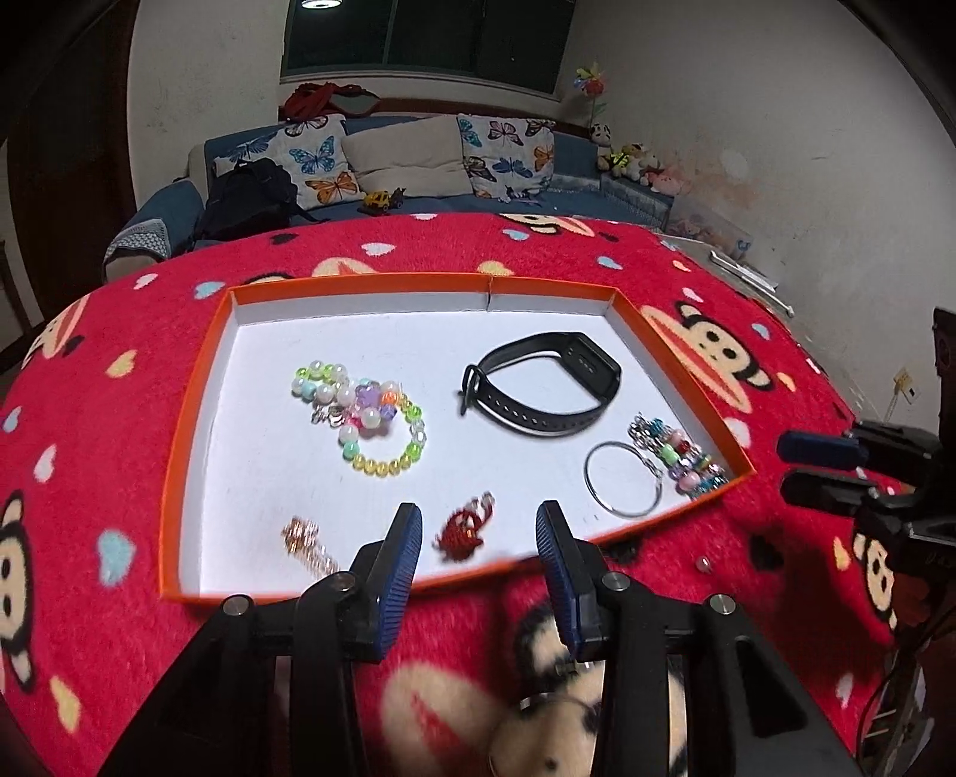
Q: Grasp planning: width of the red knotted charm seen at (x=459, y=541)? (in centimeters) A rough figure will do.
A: 2
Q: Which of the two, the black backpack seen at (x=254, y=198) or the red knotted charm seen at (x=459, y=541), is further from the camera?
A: black backpack
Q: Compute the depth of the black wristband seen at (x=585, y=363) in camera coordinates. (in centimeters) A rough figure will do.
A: 23
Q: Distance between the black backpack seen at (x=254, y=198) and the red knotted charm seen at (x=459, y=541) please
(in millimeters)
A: 1355
